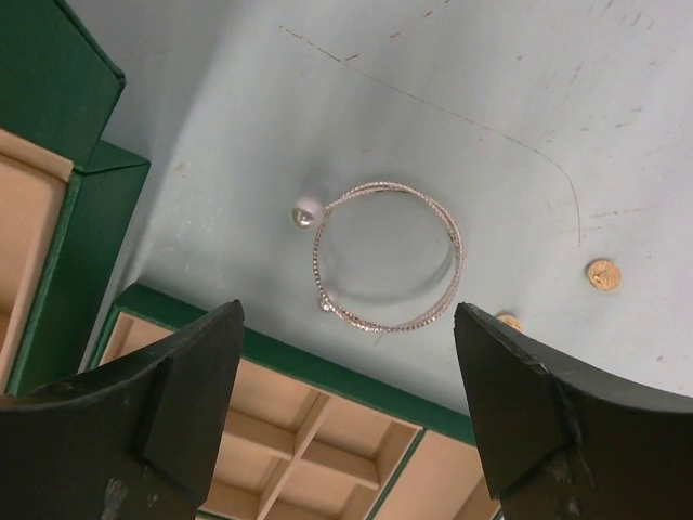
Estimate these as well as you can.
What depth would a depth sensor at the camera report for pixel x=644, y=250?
Approximately 211 millimeters
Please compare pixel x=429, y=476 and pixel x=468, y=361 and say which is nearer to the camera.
Pixel x=468, y=361
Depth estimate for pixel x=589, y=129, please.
Approximately 192 millimeters
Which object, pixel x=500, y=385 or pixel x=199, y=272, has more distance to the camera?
Pixel x=199, y=272
